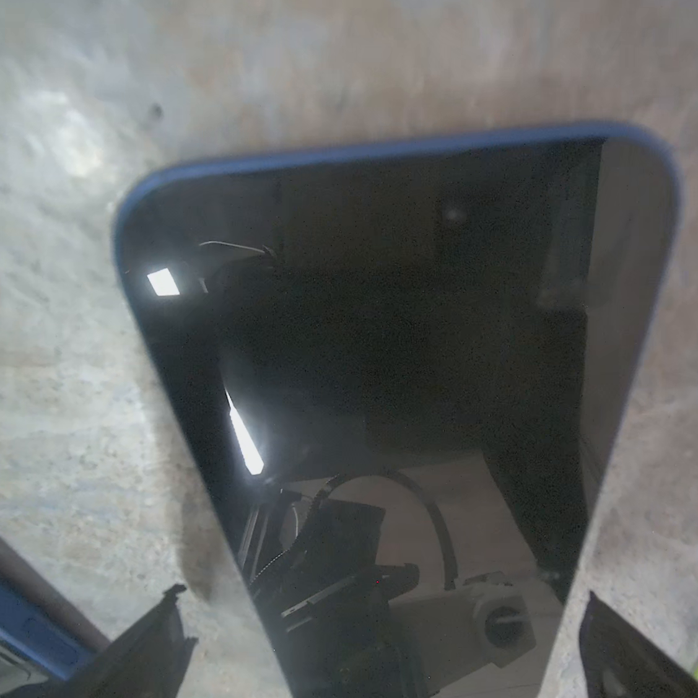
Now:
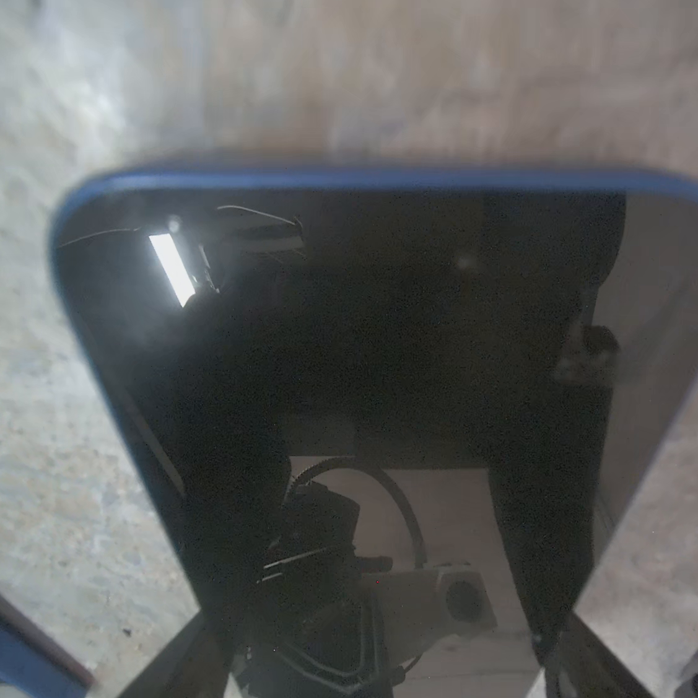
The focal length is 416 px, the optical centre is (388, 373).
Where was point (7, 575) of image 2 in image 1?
[90, 592]
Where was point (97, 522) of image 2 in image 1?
[175, 532]
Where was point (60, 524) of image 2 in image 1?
[142, 537]
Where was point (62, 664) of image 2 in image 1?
hidden
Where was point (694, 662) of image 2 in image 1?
out of view
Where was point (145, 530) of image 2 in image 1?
[218, 534]
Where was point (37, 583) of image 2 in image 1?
[117, 598]
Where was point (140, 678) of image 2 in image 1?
on the gripper
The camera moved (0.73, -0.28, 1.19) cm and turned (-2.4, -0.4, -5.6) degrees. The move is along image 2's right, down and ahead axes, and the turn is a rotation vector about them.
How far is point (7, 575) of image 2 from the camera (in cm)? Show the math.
In image 1: (90, 592)
Lens distortion: small, but non-square pixels can throw off triangulation
Estimated depth ≈ 8.7 cm
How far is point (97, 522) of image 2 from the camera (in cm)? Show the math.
In image 1: (175, 532)
Lens distortion: small, but non-square pixels can throw off triangulation
Estimated depth ≈ 7.7 cm
